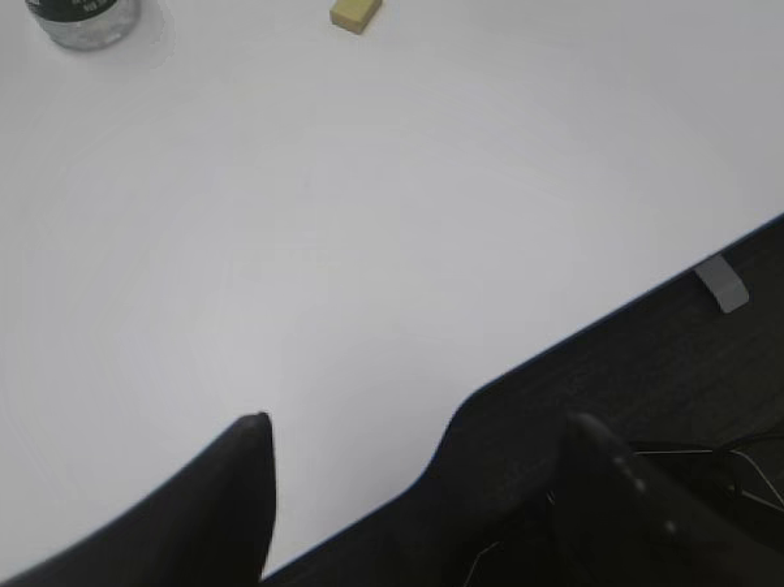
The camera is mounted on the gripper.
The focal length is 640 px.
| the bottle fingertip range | 36.9 centimeters. |
